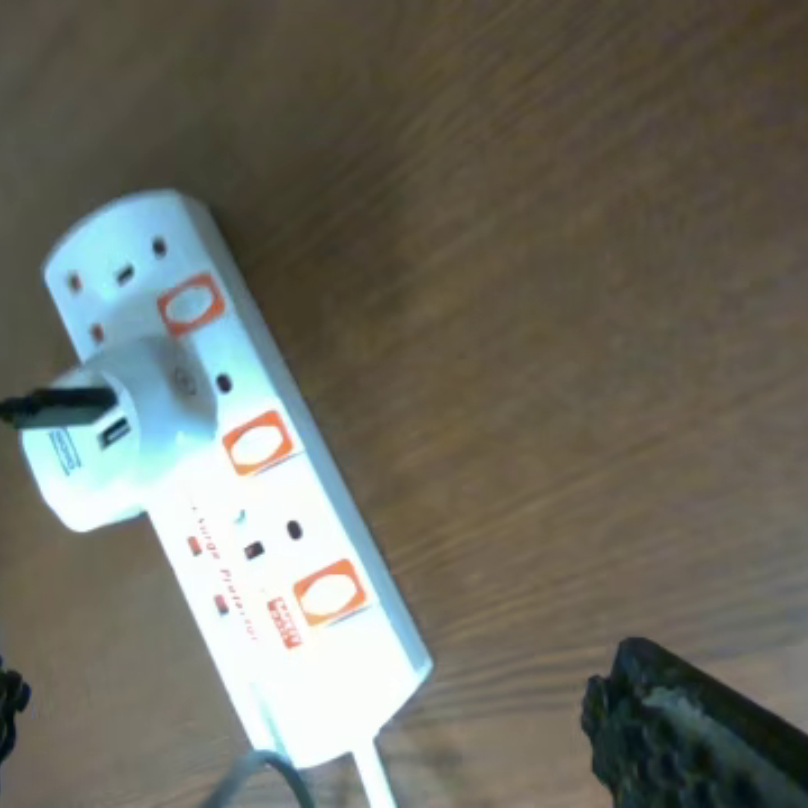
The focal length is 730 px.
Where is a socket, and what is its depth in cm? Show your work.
Pixel: (241, 506)
Endpoints: (65, 236), (331, 760)
Size in the image = sqrt((331 - 65)^2 + (760 - 236)^2) = 588 px
Actual size: about 21.1 cm
Distance = focal length * actual size / size in the image = 730 * 21.1 / 588 = 26.2 cm
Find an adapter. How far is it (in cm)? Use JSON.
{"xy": [99, 438], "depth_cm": 23.0}
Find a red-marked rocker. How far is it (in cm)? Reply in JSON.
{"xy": [252, 441], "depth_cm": 24.4}
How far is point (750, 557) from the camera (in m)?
0.20
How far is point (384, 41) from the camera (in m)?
0.25
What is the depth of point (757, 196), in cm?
20.0
